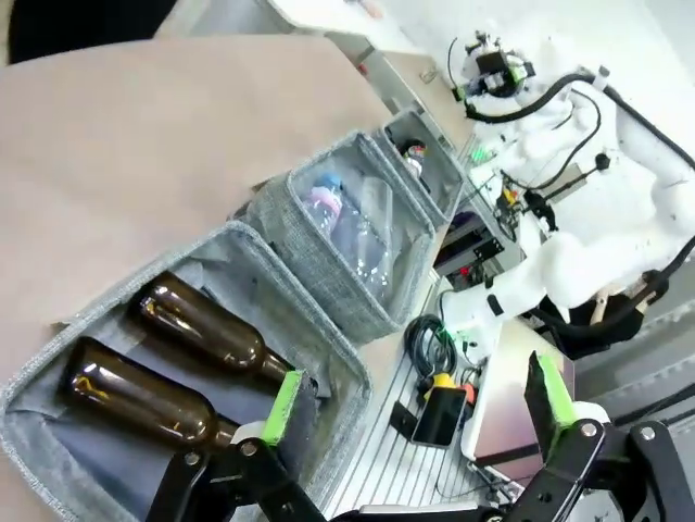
Estimate the distance from the camera to point (589, 158). Reply in plain English.
Point (589, 158) sits about 82.7in away.
Point (136, 114) is how far from the camera? Reply in plain English.
15.8in from the camera.
Estimate how far point (536, 384) lies from point (134, 477) in the physical scene. Reply in plain English.
Just about 11.4in.
What is the Euclidean distance between point (589, 158) and point (228, 506)? Reply in plain English.
~104.3in
